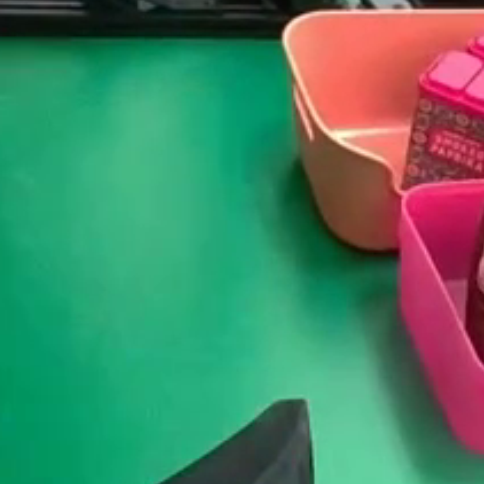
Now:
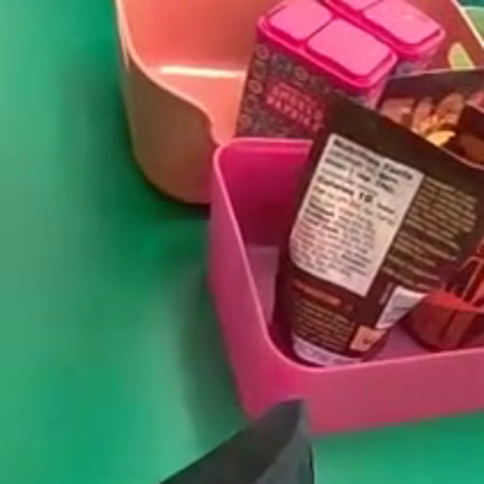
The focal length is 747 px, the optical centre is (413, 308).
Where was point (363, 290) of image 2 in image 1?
out of view
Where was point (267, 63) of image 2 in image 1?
[430, 114]
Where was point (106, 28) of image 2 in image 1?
[279, 106]
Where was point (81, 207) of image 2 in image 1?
[281, 266]
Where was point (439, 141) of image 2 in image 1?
out of view
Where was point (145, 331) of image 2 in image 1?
[353, 369]
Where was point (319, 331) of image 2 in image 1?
out of view
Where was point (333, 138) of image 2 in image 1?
out of view
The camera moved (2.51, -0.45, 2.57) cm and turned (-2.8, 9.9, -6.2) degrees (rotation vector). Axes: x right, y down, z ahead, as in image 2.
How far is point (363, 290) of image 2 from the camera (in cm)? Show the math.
Match in image 1: out of view, so can't triangulate
Depth ≈ 32.2 cm
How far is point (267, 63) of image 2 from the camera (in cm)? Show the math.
Match in image 1: (430, 114)
Lens distortion: small
Corrected for the turn = (430, 114) rotated by (2.8, -9.9, 6.2) degrees = (323, 69)
Shift in x = 323 − 267 = 56 px
Pixels from centre = 323 − 413 = -90 px
Depth = (focal length × move right − pixels from centre × move ahead) ÷ shift = (747 × 2.51 − (-90) × 2.57) ÷ 56 = (1874.97 − (-231.3)) ÷ 56 = 2106.27 ÷ 56 = 37.6 cm
